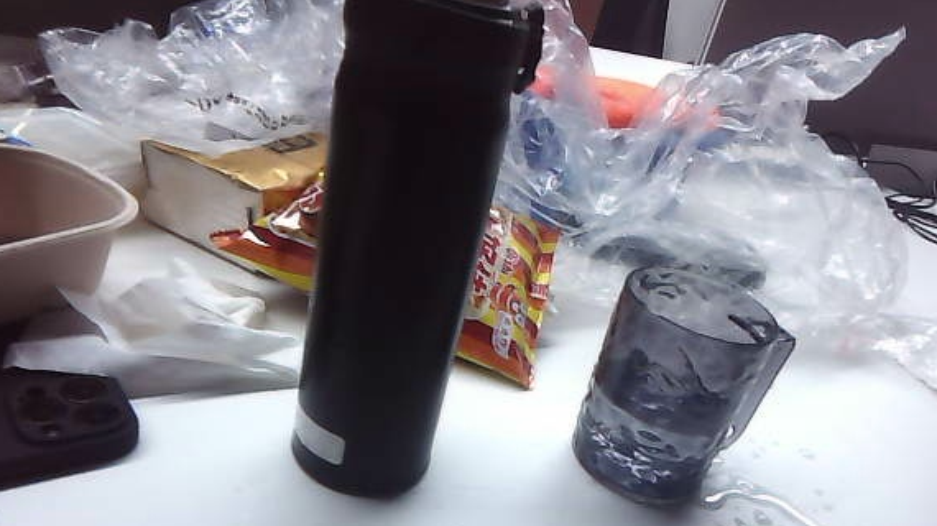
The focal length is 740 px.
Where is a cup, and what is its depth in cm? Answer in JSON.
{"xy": [692, 355], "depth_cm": 33.1}
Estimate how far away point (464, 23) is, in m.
0.230
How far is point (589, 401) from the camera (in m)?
0.383
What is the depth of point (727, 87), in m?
0.518
